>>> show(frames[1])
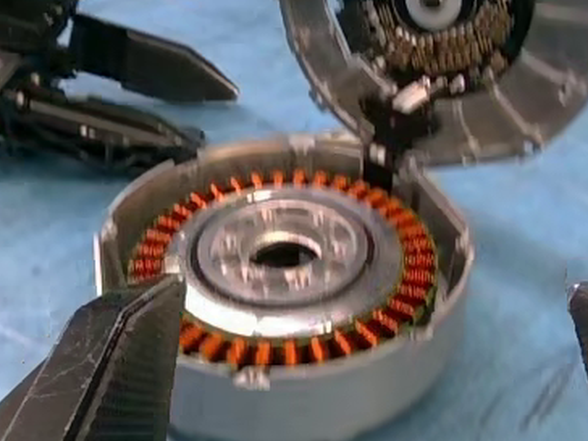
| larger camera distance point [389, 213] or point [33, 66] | point [33, 66] |
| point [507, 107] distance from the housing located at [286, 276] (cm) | 7.0 |
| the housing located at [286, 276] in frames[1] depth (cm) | 15.6 |
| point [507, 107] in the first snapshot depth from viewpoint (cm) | 15.9 |
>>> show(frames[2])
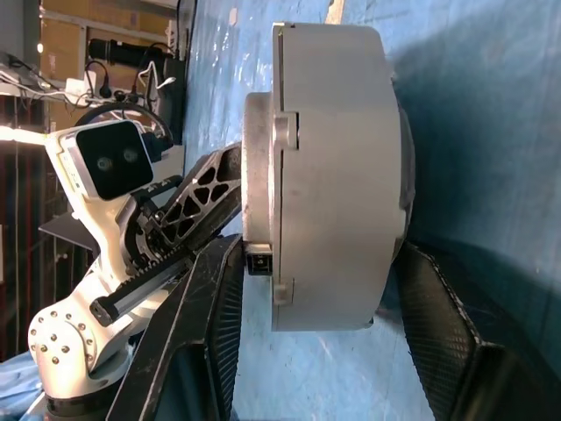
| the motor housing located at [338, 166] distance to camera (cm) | 7.3 |
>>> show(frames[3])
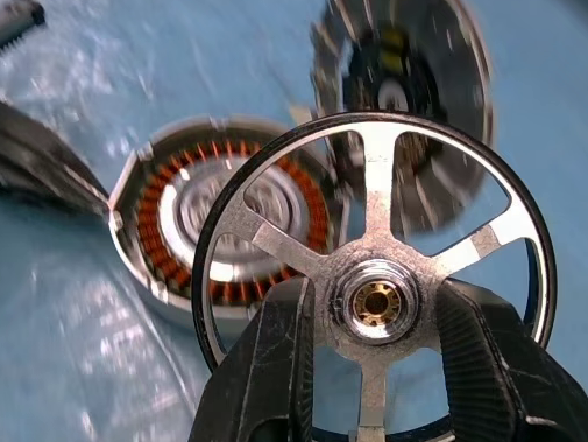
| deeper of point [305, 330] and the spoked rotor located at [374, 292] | spoked rotor located at [374, 292] |
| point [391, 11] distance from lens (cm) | 14.7 |
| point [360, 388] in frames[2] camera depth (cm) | 12.0 |
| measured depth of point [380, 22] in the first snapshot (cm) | 17.4 |
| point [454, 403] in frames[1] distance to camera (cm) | 15.6 |
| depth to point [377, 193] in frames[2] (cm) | 7.4 |
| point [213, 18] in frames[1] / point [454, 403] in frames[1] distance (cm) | 30.7 |
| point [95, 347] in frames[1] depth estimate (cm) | 7.3 |
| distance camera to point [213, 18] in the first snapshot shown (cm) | 39.6 |
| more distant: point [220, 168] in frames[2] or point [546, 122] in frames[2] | point [220, 168] in frames[2] |
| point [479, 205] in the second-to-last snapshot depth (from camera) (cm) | 8.4 |
